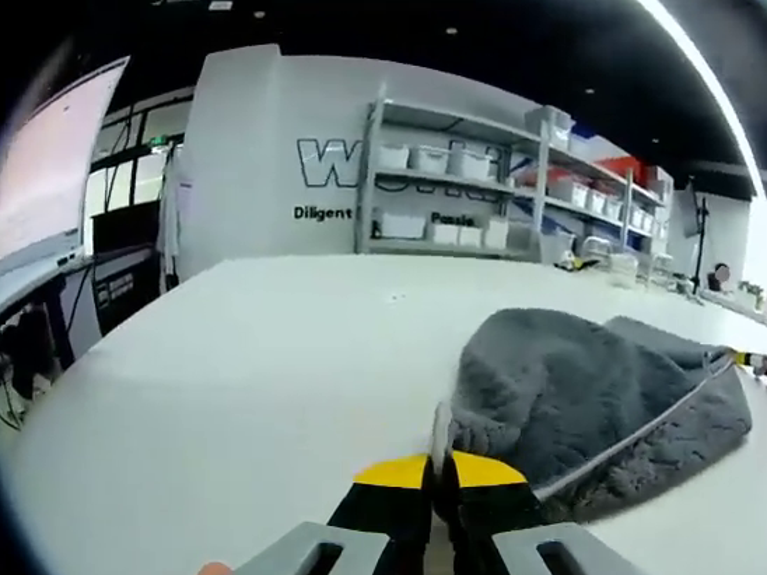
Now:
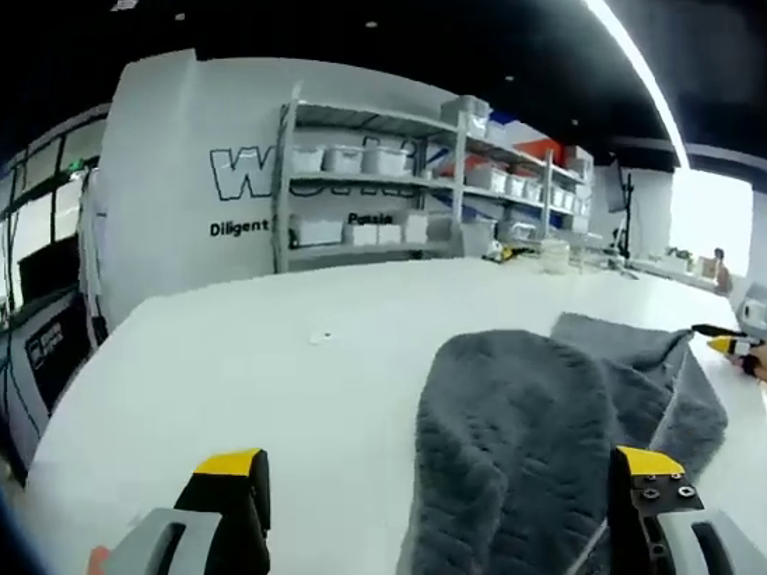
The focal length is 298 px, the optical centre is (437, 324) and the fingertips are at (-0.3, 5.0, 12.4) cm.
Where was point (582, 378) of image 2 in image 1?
[612, 353]
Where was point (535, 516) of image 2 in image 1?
[541, 446]
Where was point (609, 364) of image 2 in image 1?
[641, 348]
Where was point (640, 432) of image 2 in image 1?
[658, 409]
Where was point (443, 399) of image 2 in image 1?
[485, 347]
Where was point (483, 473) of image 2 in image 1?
[512, 394]
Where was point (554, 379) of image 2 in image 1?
[586, 351]
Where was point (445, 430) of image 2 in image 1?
[483, 364]
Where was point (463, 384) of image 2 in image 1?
[504, 339]
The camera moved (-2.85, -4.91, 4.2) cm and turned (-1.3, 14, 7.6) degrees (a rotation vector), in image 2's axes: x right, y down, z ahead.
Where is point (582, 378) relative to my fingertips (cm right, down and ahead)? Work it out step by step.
Same point in image 1: (612, 353)
Lens distortion: too large to triangulate
Depth ≈ 26.6 cm
Right of the camera ≈ 14.4 cm
Down from the camera ≈ 5.4 cm
Offset = (right, down, depth) − fingertips = (14.4, 5.4, 26.6) − (-0.3, 5.0, 12.4) = (14.7, 0.4, 14.2) cm
Would the fingertips close on that exact spot? no
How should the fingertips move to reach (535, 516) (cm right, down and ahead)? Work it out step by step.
Same point in image 1: (541, 446)
Lens distortion: too large to triangulate
Depth ≈ 14.9 cm
Right of the camera ≈ 6.1 cm
Down from the camera ≈ 12.0 cm
Offset = (right, down, depth) − fingertips = (6.1, 12.0, 14.9) − (-0.3, 5.0, 12.4) = (6.4, 7.0, 2.5) cm
Would the fingertips close on that exact spot? no
